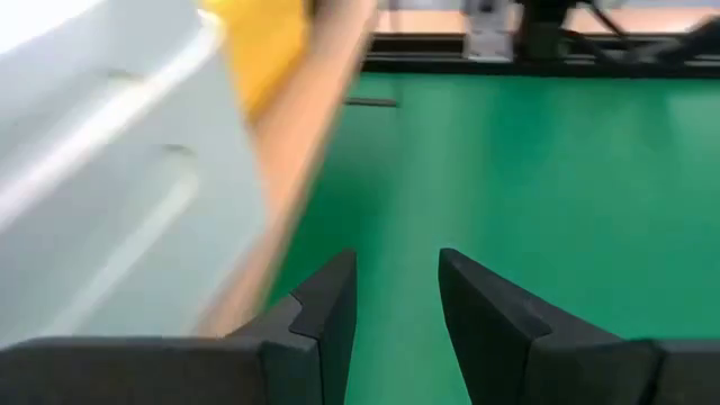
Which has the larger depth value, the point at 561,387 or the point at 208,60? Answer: the point at 208,60
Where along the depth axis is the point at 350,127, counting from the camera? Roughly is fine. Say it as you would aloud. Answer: forty-two centimetres
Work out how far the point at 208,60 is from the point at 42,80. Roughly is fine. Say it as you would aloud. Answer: four centimetres
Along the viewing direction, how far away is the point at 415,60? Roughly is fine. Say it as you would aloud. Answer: forty-seven centimetres
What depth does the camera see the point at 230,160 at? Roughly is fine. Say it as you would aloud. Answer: twelve centimetres
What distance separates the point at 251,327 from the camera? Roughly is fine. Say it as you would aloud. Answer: six centimetres
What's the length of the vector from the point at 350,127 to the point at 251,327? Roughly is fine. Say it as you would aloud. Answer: thirty-eight centimetres
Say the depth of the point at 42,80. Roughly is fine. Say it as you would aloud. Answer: eight centimetres
